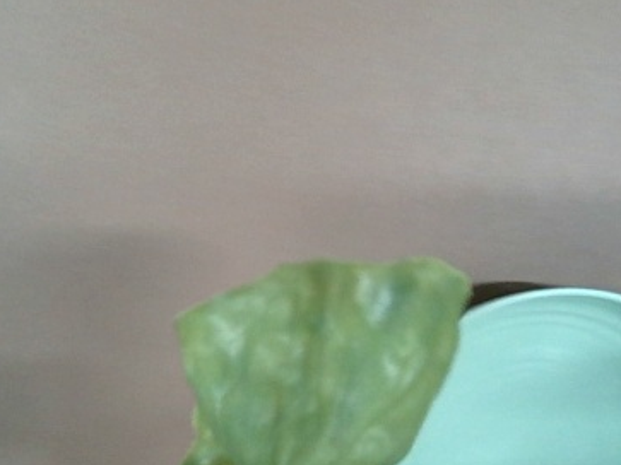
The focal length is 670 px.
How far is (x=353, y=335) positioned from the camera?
132 millimetres

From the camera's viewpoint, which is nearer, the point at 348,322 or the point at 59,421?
the point at 348,322

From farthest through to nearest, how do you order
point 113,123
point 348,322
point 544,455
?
1. point 544,455
2. point 113,123
3. point 348,322

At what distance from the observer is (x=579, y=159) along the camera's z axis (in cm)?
29.2

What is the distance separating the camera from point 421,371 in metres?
0.130

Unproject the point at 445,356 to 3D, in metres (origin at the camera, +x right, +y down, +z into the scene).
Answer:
(0.027, 0.025, 0.132)

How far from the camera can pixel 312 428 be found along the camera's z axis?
13.4 cm

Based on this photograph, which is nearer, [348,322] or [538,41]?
[348,322]

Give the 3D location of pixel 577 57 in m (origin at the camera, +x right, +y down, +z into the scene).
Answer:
(0.114, -0.075, 0.287)

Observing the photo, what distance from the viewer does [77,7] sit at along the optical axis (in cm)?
26.4

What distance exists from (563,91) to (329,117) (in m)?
0.103

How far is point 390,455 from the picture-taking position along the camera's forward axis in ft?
0.438

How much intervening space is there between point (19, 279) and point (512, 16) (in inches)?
9.10

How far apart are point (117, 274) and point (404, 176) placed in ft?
0.418

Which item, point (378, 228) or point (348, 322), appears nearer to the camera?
point (348, 322)

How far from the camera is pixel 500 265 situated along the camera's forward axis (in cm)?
29.4

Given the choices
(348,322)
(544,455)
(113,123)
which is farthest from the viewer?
(544,455)

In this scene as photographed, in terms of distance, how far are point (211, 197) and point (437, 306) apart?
0.538 feet

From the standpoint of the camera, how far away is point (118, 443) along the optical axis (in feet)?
0.936

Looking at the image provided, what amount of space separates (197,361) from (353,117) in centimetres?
16.3

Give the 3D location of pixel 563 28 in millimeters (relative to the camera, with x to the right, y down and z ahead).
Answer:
(107, -86, 285)

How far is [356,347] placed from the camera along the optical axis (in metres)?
0.131

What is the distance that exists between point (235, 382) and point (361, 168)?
16.0 cm
